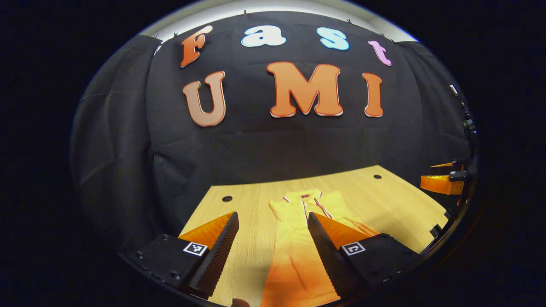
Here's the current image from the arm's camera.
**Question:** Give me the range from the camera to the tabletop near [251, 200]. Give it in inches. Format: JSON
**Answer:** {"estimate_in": 23.9}

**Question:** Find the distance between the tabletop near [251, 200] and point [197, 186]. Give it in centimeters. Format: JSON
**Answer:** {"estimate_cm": 40.3}

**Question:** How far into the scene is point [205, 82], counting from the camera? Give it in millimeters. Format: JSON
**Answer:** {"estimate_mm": 538}

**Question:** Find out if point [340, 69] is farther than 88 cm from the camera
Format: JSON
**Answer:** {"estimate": false}

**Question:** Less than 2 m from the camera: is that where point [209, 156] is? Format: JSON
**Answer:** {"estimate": true}

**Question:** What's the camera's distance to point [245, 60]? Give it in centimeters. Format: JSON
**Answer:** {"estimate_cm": 51.4}

